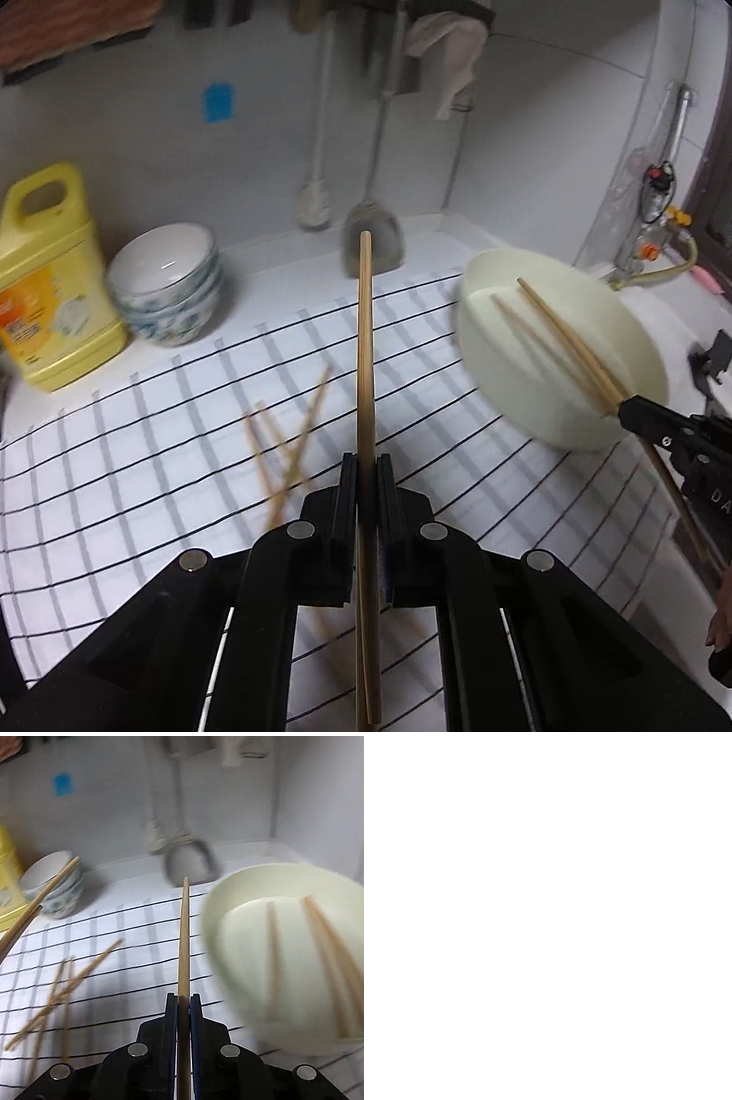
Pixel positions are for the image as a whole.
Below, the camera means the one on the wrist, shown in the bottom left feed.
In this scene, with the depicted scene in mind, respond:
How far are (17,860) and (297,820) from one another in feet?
1.85

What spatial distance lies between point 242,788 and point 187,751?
16.0cm

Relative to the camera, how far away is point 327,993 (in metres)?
0.24

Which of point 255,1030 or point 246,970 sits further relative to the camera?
point 246,970

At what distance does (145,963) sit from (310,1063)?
0.25m

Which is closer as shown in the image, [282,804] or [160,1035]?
[160,1035]

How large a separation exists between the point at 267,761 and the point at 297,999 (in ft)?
1.56

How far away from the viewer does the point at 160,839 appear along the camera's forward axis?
0.48m

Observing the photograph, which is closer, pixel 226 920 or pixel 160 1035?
pixel 160 1035

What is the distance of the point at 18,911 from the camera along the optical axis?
419 millimetres

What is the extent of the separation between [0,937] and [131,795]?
0.40m

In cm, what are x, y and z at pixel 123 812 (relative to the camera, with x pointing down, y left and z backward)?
(-21.2, 11.4, -44.5)

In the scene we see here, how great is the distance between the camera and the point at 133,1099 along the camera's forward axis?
0.189ft

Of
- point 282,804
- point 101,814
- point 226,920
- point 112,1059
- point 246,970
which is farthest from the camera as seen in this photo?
point 282,804

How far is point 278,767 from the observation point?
0.44 meters

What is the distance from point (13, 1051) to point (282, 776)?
26.81 inches

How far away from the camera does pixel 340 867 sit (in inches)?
13.96

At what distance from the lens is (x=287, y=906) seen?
366 mm

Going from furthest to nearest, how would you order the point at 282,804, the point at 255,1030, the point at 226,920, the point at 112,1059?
the point at 282,804, the point at 226,920, the point at 255,1030, the point at 112,1059

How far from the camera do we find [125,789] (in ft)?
1.37

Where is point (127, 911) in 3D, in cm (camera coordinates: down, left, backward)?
(-1.2, 9.1, -40.3)

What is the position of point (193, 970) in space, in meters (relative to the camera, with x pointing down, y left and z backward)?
(0.068, -0.015, -0.315)

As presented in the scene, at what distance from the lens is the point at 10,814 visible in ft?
1.22
